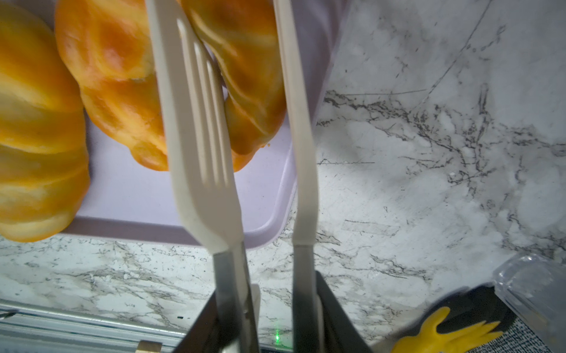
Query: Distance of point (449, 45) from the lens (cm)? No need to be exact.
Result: Approximately 12 centimeters.
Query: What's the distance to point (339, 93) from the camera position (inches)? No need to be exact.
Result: Approximately 5 inches.
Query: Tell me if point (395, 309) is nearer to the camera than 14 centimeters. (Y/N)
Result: N.
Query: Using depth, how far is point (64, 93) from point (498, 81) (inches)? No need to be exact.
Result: Approximately 10 inches.
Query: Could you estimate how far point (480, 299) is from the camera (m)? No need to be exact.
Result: Approximately 0.24 meters.
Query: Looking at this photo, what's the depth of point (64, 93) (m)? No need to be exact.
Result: Approximately 0.10 meters.
